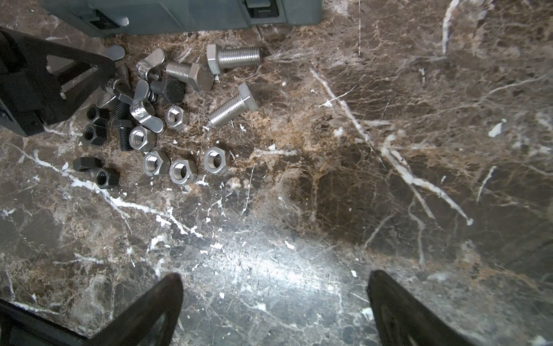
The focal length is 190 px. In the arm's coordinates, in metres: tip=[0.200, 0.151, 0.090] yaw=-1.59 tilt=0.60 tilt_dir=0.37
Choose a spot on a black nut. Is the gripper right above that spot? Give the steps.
Black nut: at (87, 163)
Where the gripper would land: (299, 241)
Offset right in the picture ~ -0.238 m
Offset up in the picture ~ 0.067 m
Picture right, in the arm's axes = (cos(yaw), sin(yaw)) = (cos(-1.59), sin(-1.59)) = (-0.019, -1.000)
Picture up, in the arm's axes = (-sin(yaw), cos(yaw)) = (1.000, -0.019)
Move = offset right * picture right + offset up * picture up = -0.238 * (-0.019, -1.000) + 0.067 * (1.000, -0.019) = (0.072, 0.237) m
Target = tip + move = (0.200, 0.151) + (0.072, 0.237) = (0.272, 0.388) m
Length of the move = sqrt(0.072**2 + 0.237**2) = 0.248 m
Lined up (within 0.02 m)? 0.248 >= 0.02, so no
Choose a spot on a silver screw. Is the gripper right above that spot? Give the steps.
Silver screw: at (244, 102)
Where the gripper would land: (299, 241)
Offset right in the picture ~ -0.045 m
Offset up in the picture ~ 0.113 m
Picture right, in the arm's axes = (cos(yaw), sin(yaw)) = (cos(-1.59), sin(-1.59)) = (-0.019, -1.000)
Picture up, in the arm's axes = (-sin(yaw), cos(yaw)) = (1.000, -0.019)
Move = offset right * picture right + offset up * picture up = -0.045 * (-0.019, -1.000) + 0.113 * (1.000, -0.019) = (0.114, 0.043) m
Target = tip + move = (0.200, 0.151) + (0.114, 0.043) = (0.314, 0.194) m
Length of the move = sqrt(0.114**2 + 0.043**2) = 0.122 m
Lined up (within 0.02 m)? 0.122 >= 0.02, so no
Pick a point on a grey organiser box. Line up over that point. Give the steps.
Grey organiser box: at (100, 18)
Where the gripper would land: (299, 241)
Offset right in the picture ~ -0.206 m
Offset up in the picture ~ 0.209 m
Picture right, in the arm's axes = (cos(yaw), sin(yaw)) = (cos(-1.59), sin(-1.59)) = (-0.019, -1.000)
Picture up, in the arm's axes = (-sin(yaw), cos(yaw)) = (1.000, -0.019)
Move = offset right * picture right + offset up * picture up = -0.206 * (-0.019, -1.000) + 0.209 * (1.000, -0.019) = (0.213, 0.202) m
Target = tip + move = (0.200, 0.151) + (0.213, 0.202) = (0.413, 0.353) m
Length of the move = sqrt(0.213**2 + 0.202**2) = 0.294 m
Lined up before the move (within 0.02 m)? 0.294 >= 0.02, so no
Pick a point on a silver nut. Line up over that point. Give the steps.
Silver nut: at (183, 172)
Where the gripper would land: (299, 241)
Offset right in the picture ~ -0.125 m
Offset up in the picture ~ 0.059 m
Picture right, in the arm's axes = (cos(yaw), sin(yaw)) = (cos(-1.59), sin(-1.59)) = (-0.019, -1.000)
Picture up, in the arm's axes = (-sin(yaw), cos(yaw)) = (1.000, -0.019)
Move = offset right * picture right + offset up * picture up = -0.125 * (-0.019, -1.000) + 0.059 * (1.000, -0.019) = (0.061, 0.124) m
Target = tip + move = (0.200, 0.151) + (0.061, 0.124) = (0.261, 0.275) m
Length of the move = sqrt(0.061**2 + 0.124**2) = 0.138 m
Lined up before the move (within 0.02 m)? 0.138 >= 0.02, so no
